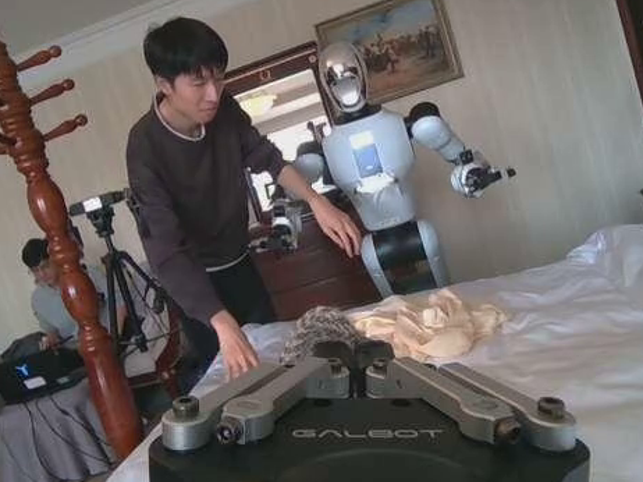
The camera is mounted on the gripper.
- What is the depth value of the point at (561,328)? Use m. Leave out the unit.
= 1.09
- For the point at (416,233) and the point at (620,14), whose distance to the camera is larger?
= point at (620,14)
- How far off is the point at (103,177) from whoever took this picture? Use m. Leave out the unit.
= 3.88
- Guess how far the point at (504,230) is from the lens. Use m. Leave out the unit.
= 3.51
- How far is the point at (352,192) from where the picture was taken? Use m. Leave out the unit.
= 1.83
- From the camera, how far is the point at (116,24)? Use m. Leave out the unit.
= 3.68
